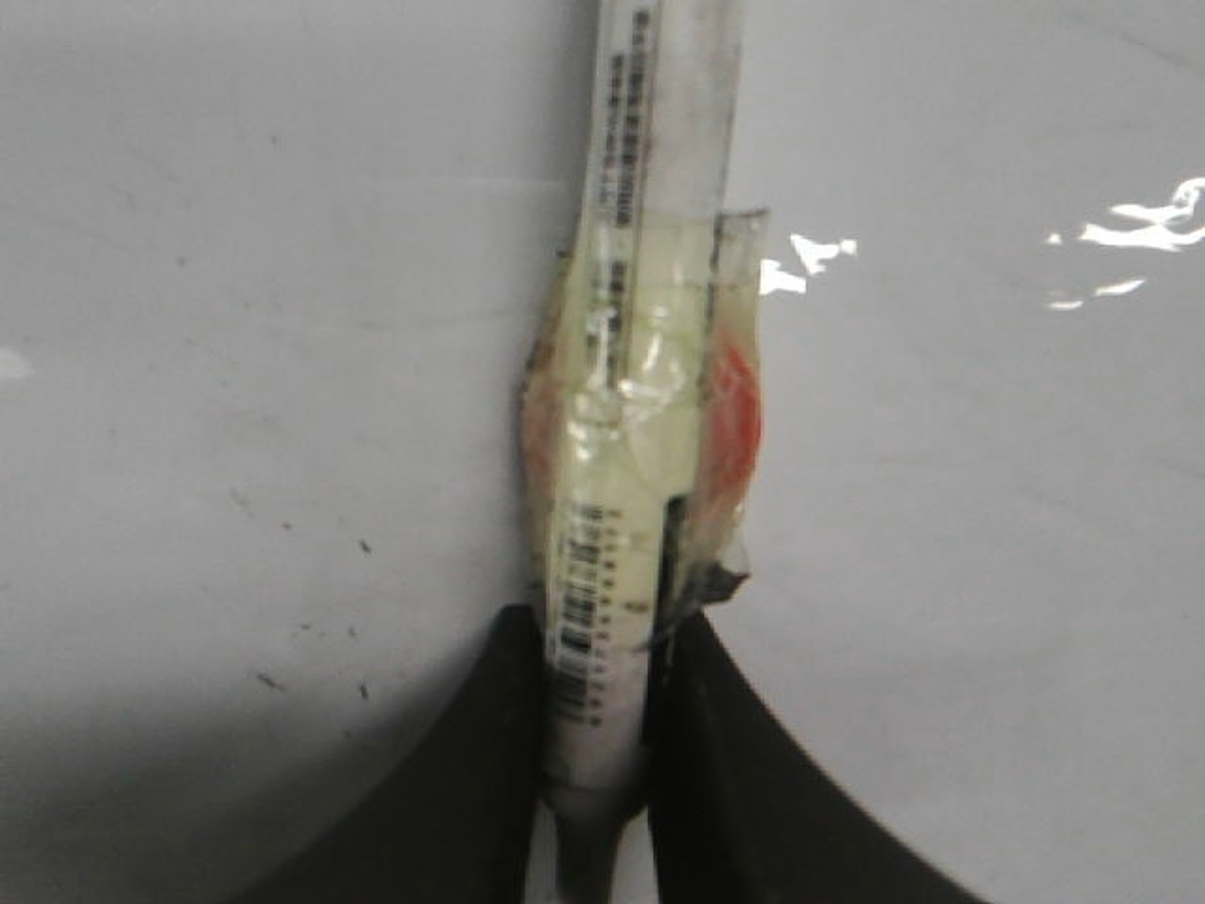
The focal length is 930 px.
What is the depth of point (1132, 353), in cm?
12.8
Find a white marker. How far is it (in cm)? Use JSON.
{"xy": [642, 375], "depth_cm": 8.8}
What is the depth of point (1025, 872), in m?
0.145
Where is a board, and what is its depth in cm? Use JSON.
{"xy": [243, 285], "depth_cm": 11.4}
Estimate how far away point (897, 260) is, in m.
0.122
